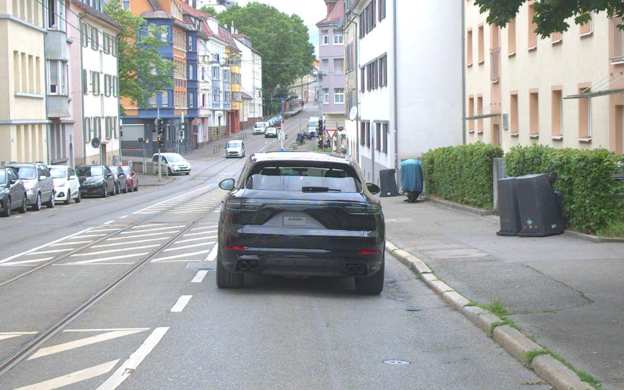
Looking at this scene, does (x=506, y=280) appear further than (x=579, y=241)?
No

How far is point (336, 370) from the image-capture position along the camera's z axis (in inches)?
351

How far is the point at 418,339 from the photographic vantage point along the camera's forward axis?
10.5 meters

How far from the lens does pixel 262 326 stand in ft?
36.3

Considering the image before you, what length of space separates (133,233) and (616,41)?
1192cm

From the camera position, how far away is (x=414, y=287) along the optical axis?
48.9 feet

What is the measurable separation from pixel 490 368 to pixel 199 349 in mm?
2323

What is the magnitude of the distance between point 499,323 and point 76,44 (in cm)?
5567

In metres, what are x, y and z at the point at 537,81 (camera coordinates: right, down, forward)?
(6.86, -3.44, 36.93)

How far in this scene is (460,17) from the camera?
49.8m

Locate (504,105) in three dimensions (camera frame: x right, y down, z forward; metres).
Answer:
(6.79, -3.12, 42.82)

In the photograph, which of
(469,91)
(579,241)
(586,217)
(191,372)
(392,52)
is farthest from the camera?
(392,52)

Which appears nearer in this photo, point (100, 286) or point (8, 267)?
point (100, 286)

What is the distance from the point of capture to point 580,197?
2003cm

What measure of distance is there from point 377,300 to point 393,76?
40224 mm

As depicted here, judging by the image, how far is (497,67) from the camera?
44239 millimetres

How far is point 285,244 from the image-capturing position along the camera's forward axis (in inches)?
522

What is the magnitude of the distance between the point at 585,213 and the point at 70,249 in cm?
868

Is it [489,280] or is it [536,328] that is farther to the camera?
[489,280]

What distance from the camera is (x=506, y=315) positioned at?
1115 centimetres

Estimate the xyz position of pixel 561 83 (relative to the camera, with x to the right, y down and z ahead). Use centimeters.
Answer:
(691, -305, 3366)

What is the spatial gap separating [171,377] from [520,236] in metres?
12.6

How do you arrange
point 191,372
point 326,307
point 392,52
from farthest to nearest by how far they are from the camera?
point 392,52 → point 326,307 → point 191,372
